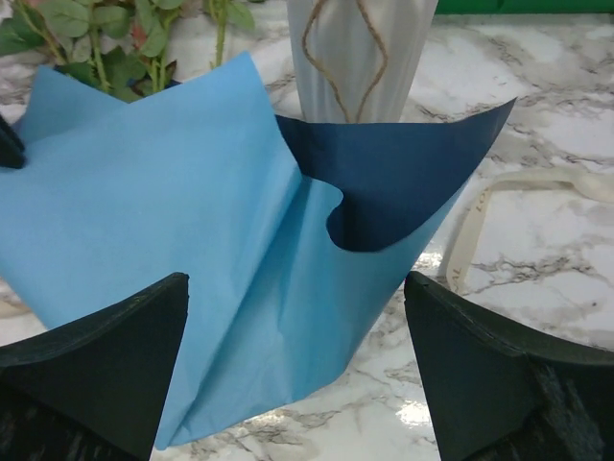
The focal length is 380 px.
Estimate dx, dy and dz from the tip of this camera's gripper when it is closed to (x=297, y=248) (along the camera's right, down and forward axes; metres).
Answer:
(-0.004, -0.006, 0.181)

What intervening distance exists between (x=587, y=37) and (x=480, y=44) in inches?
4.06

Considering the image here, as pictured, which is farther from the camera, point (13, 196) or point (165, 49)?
point (165, 49)

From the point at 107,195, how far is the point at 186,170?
6.4 centimetres

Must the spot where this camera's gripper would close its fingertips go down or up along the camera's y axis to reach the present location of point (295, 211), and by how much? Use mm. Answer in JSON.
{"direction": "up", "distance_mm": 38}

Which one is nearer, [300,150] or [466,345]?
[466,345]

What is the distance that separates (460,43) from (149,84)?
31.7 centimetres

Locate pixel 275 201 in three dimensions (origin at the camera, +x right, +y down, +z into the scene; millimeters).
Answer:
(-27, -25, 306)

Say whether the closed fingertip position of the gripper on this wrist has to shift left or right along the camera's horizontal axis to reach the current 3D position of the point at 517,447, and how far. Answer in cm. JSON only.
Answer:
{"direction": "right", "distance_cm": 4.6}

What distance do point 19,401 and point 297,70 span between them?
21.1cm

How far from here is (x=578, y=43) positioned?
366mm

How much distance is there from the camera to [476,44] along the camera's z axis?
0.37 m

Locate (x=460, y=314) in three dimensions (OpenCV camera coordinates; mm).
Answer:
(39, 21, 97)

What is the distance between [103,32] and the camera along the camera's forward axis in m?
0.35

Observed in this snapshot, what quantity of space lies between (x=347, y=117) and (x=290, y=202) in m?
0.10

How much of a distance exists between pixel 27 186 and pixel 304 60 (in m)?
0.25

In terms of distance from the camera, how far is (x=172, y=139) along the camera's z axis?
0.31 m

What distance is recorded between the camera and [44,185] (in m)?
0.30

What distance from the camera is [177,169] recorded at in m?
0.31

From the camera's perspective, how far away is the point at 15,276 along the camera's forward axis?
0.30 metres

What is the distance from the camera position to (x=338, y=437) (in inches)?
12.40

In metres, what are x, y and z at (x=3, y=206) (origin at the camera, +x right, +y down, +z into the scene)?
(-0.245, -0.021, 0.297)

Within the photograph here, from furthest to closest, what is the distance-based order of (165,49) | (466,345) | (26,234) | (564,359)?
(165,49), (26,234), (466,345), (564,359)

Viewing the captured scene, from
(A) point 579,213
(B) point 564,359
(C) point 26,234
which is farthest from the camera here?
(A) point 579,213

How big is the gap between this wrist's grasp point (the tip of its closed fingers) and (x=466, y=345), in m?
0.07

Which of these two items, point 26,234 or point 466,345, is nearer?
point 466,345

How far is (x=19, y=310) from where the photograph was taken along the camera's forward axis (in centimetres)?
35.4
